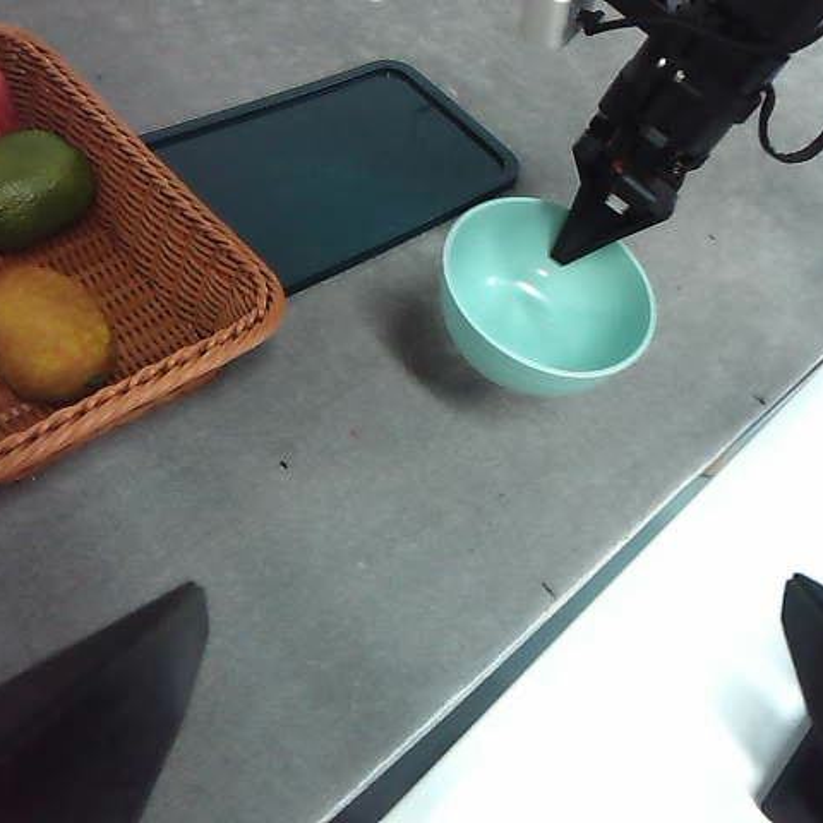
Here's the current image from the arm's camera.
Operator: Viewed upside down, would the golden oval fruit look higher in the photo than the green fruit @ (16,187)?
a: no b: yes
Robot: b
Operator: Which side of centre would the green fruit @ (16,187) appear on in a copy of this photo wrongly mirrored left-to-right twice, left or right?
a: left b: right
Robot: a
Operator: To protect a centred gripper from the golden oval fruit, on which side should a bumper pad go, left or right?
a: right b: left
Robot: b
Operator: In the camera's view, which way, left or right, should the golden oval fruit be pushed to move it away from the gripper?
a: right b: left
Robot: b
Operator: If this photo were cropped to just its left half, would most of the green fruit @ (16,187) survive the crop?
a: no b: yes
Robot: b
